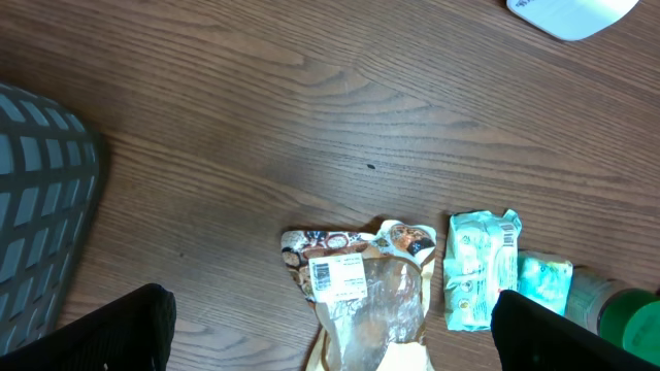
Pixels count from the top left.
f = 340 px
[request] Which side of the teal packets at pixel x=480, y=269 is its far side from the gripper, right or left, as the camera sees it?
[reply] right
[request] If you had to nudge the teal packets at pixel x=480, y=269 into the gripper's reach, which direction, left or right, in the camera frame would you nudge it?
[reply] left
